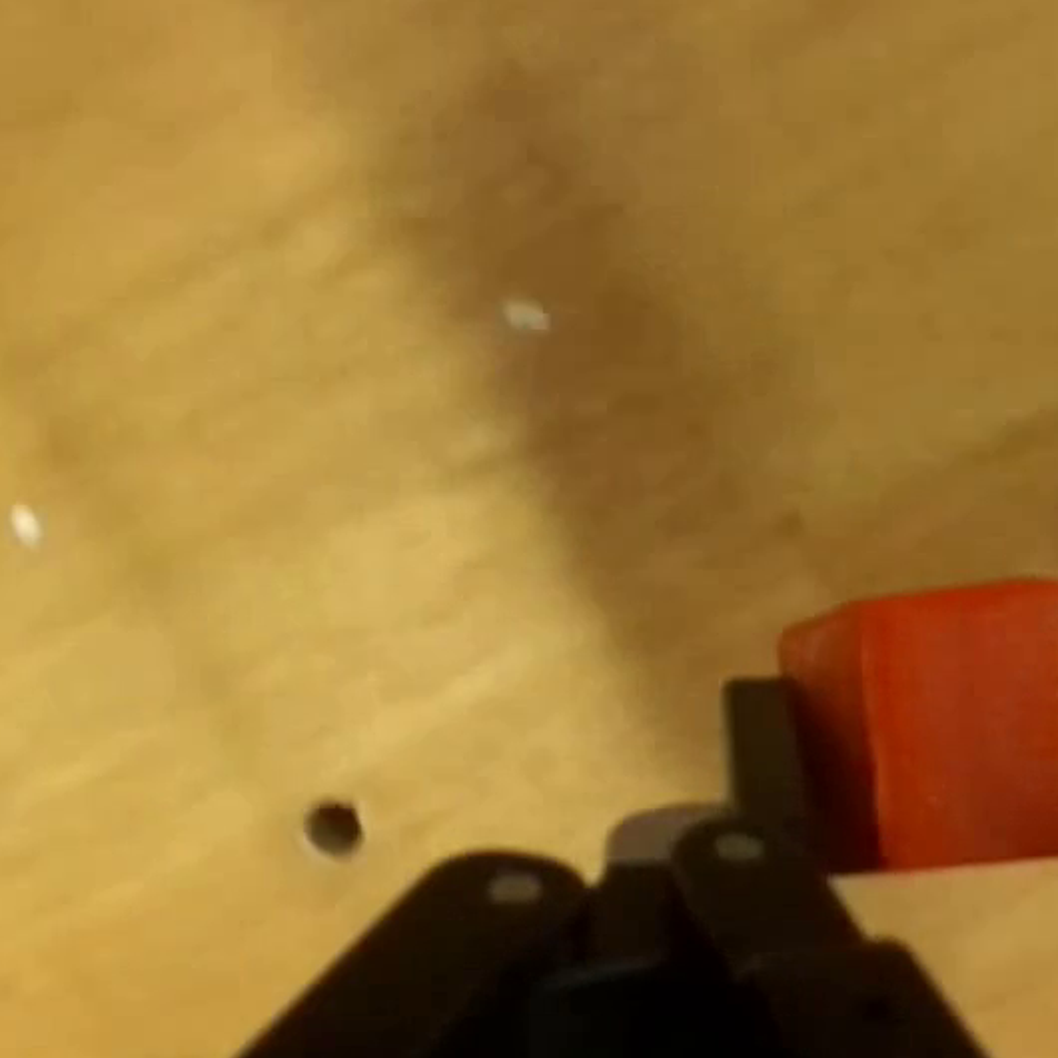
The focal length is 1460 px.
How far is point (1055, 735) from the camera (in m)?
0.150
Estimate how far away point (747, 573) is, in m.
0.219
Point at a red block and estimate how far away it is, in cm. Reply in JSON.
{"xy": [963, 685], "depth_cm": 14.9}
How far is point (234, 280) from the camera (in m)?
0.211
